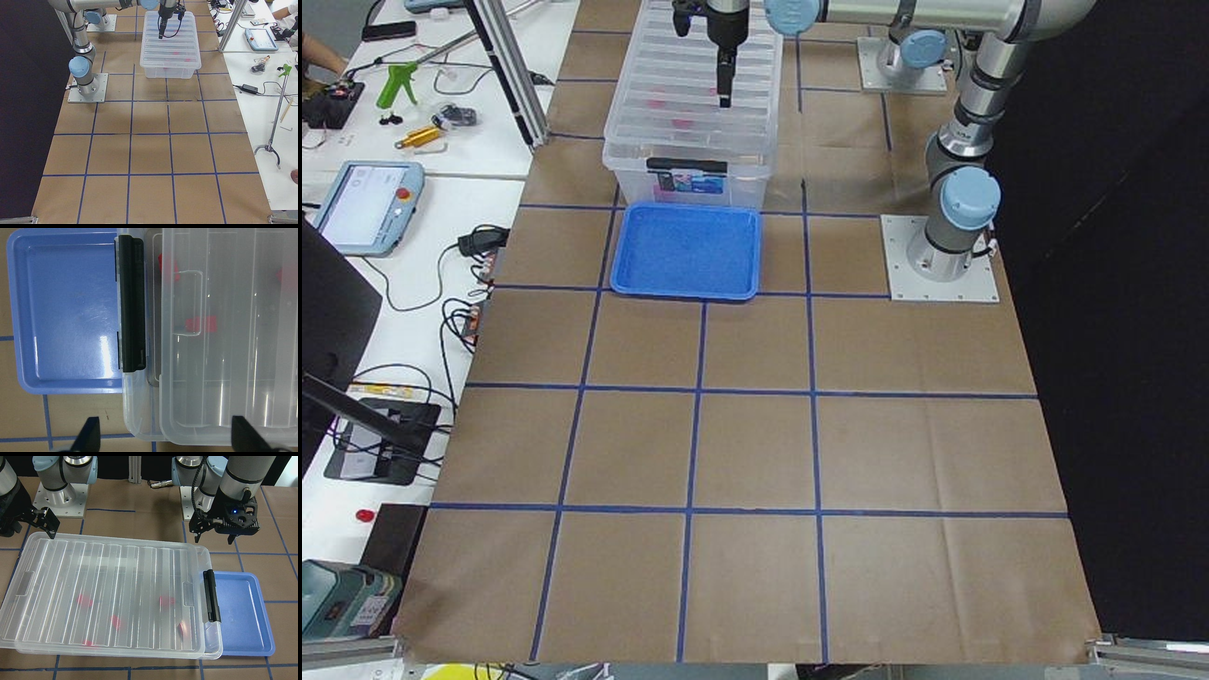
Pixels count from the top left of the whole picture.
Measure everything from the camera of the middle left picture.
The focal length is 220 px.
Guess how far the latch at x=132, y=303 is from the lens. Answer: About 0.287 m.
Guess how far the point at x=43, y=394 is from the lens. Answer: About 0.481 m.
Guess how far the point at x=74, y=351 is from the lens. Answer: About 0.470 m.
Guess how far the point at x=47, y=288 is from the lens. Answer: About 0.456 m.
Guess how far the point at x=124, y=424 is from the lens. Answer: About 0.488 m.
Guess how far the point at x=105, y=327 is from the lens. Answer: About 0.463 m.
